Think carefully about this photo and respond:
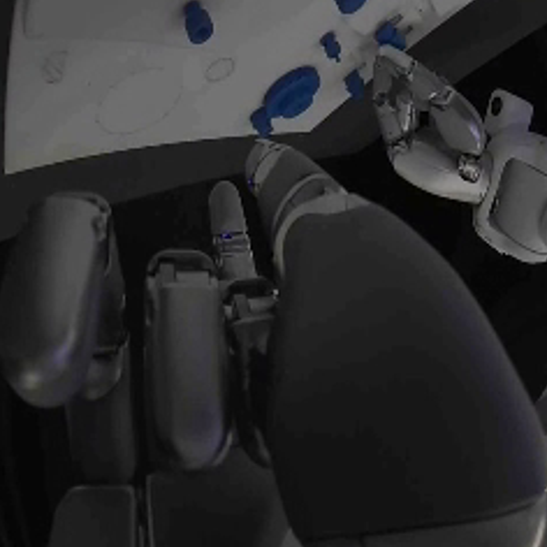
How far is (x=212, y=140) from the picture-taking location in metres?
0.319

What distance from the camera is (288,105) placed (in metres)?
0.289

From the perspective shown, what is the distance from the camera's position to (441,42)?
348mm

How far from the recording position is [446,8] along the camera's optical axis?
251 mm

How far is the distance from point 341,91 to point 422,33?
11.9 cm

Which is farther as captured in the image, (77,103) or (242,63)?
(242,63)

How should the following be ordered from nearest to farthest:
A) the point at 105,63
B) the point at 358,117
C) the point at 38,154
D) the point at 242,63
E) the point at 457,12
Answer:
the point at 105,63 → the point at 38,154 → the point at 242,63 → the point at 457,12 → the point at 358,117

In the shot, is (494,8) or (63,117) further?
(494,8)

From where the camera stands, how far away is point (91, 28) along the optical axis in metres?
0.108

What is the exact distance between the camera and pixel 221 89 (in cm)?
23.9

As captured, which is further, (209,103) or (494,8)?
(494,8)

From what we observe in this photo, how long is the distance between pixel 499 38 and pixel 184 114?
58.0 cm

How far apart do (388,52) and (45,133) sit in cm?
28.4

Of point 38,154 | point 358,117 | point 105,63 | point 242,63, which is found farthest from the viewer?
point 358,117

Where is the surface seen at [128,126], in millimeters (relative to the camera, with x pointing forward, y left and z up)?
(213, 112, 87)

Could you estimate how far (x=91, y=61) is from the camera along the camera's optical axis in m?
0.139

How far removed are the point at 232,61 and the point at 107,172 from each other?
0.140 metres

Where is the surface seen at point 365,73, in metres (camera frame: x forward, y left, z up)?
(0.340, -0.110, 0.198)

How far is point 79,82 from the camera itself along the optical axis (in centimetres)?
14.7

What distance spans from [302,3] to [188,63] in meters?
0.082

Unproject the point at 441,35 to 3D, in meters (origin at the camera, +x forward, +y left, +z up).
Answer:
(0.331, -0.223, 0.257)

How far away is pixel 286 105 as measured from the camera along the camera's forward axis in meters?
0.289

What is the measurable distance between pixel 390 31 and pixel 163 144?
0.230m
